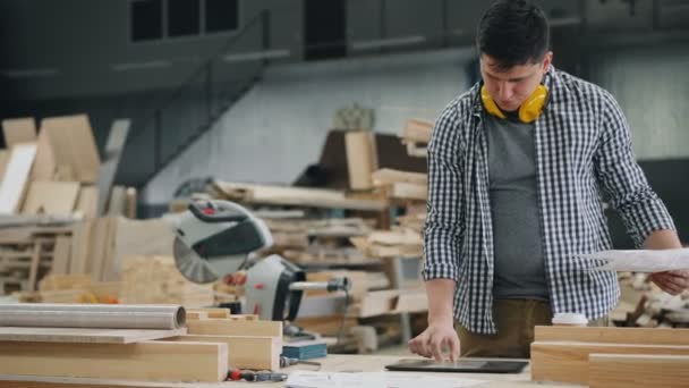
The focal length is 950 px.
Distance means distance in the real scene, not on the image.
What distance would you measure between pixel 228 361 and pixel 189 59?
12568mm

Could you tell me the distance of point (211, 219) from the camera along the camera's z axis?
142 inches

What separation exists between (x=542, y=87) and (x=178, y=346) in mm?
1307

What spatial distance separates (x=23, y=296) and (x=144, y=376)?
155 inches

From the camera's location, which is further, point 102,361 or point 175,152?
point 175,152

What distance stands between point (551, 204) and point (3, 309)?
1536mm

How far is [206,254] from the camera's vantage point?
3.65m

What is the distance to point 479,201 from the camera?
9.11ft

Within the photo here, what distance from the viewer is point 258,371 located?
228 centimetres

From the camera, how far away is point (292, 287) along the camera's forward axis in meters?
3.41

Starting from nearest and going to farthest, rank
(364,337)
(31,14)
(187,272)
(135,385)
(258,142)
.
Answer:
(135,385) → (187,272) → (364,337) → (258,142) → (31,14)

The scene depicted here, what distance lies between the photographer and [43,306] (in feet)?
7.93

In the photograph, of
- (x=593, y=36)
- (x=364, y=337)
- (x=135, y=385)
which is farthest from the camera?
(x=593, y=36)

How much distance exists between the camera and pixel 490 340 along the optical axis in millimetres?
2828

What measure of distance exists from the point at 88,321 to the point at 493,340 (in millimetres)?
1187

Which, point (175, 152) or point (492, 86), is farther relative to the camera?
point (175, 152)

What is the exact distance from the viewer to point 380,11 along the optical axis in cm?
1273

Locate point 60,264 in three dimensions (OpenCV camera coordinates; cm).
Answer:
(-237, 59, 794)

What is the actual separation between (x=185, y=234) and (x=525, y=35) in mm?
1704

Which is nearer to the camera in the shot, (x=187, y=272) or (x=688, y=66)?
(x=187, y=272)

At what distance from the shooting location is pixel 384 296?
23.2 feet

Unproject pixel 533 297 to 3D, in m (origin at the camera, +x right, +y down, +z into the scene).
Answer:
(0.55, 0.30, 2.79)

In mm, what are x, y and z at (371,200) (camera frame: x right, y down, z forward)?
(249, 58, 8898)
